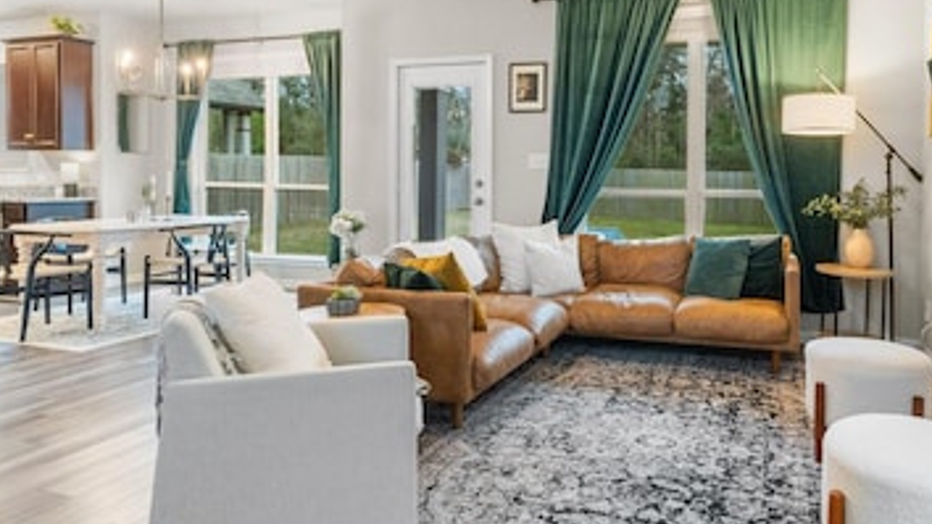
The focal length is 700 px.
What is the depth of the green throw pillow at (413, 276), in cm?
322.3
